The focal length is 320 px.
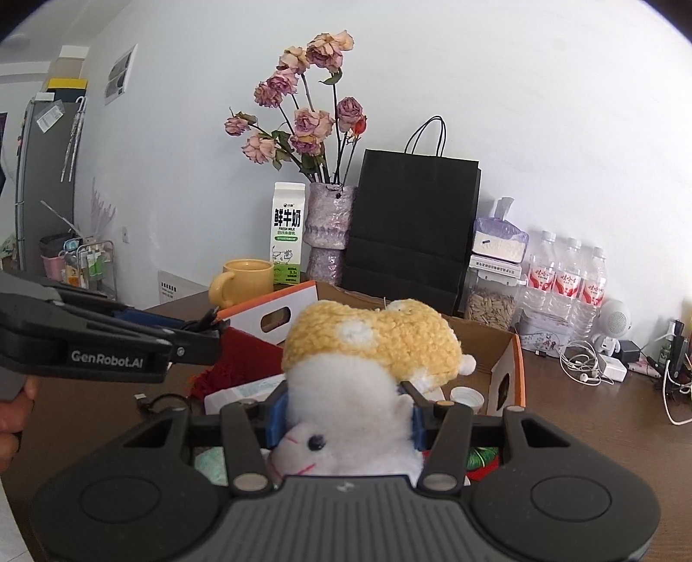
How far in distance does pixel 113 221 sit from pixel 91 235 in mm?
458

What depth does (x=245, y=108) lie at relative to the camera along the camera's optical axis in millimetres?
846

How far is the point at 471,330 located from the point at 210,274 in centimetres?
94.7

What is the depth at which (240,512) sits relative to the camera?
46 millimetres

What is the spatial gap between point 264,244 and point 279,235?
27.0 cm

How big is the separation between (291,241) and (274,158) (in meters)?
0.20

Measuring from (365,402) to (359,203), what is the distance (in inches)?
23.70

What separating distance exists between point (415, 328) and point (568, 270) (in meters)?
0.58

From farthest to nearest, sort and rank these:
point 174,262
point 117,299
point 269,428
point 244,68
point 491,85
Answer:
point 117,299
point 174,262
point 244,68
point 491,85
point 269,428

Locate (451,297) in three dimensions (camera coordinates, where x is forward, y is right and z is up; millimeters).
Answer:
(601, 203, 28)

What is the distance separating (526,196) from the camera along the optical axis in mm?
578

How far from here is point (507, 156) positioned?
1.880 ft

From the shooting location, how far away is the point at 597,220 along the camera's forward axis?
511mm

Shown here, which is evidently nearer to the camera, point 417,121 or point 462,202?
point 462,202

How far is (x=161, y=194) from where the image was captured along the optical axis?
1132mm

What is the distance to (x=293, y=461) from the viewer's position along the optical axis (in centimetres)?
9.3

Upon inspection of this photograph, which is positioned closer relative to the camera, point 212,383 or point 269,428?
point 269,428

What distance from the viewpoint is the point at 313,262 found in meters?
0.74

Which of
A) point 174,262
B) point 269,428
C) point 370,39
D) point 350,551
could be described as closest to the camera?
point 350,551

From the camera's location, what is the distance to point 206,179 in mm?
989

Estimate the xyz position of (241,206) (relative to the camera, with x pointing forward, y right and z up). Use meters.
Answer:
(0.940, -0.331, 0.333)

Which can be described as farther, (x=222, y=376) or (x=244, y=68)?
(x=244, y=68)

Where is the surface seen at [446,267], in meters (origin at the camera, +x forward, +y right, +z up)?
(0.594, 0.190, 0.086)
